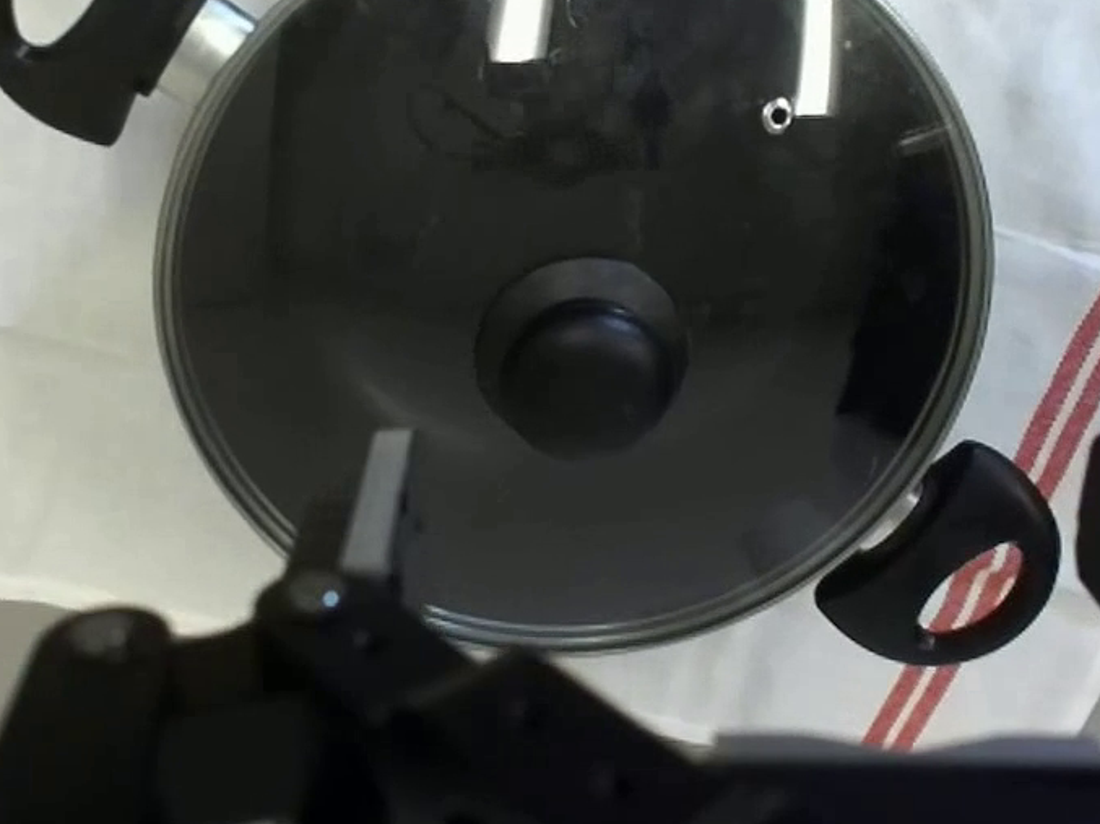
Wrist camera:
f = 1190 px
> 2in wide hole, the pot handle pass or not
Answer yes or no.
no
